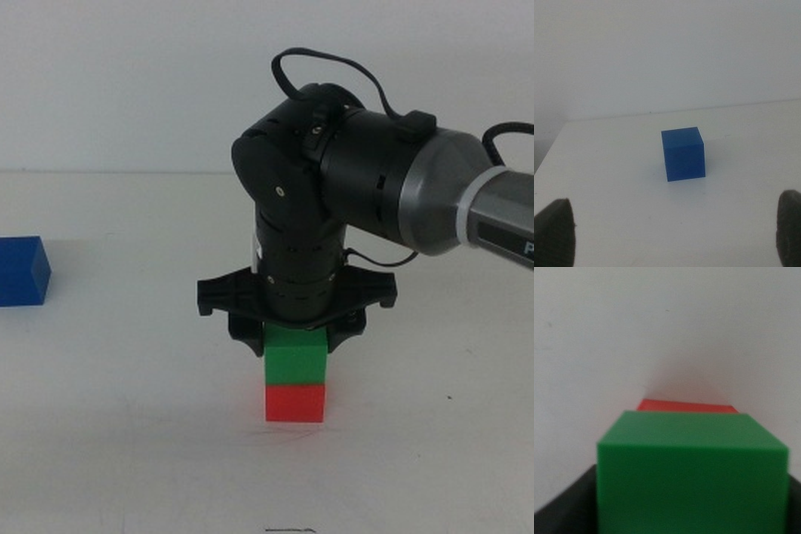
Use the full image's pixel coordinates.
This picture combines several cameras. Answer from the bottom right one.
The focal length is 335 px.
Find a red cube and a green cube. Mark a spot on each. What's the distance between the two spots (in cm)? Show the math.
Red cube: at (686, 406), depth ≈ 18.2 cm
Green cube: at (692, 483), depth ≈ 9.1 cm
Offset across the image ≈ 1.9 cm
Depth offset = 18.2 - 9.1 = 9.1 cm
Total distance = sqrt(offset across the image^2 + depth offset^2) = sqrt(1.9^2 + 9.1^2) = 9.3 cm
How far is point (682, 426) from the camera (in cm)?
12.4
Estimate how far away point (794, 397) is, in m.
0.181
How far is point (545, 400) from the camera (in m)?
0.187
